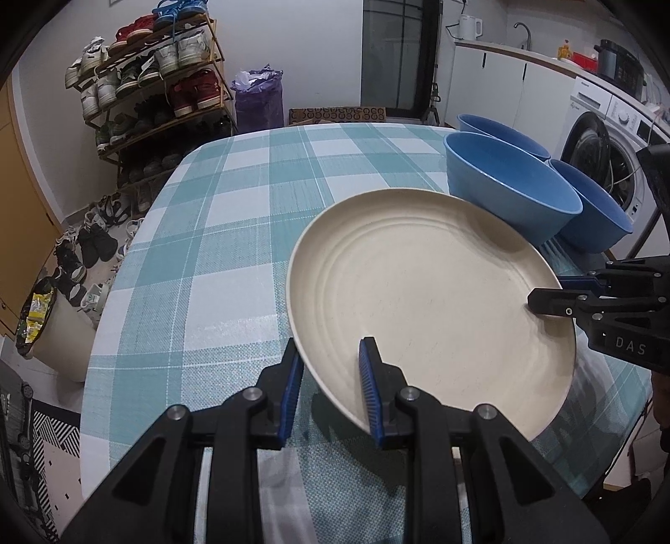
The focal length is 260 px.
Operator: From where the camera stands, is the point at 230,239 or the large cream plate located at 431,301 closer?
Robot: The large cream plate located at 431,301
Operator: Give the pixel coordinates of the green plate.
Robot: Can't see any green plate
